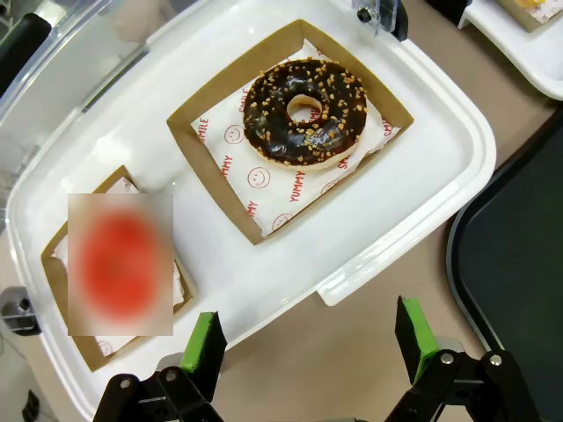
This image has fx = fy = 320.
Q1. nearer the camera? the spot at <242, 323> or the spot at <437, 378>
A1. the spot at <437, 378>

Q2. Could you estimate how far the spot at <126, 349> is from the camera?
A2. ~24.7 cm

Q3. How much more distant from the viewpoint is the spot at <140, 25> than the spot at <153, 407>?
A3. ~16.2 cm

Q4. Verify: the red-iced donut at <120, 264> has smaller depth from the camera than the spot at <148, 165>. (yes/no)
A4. yes

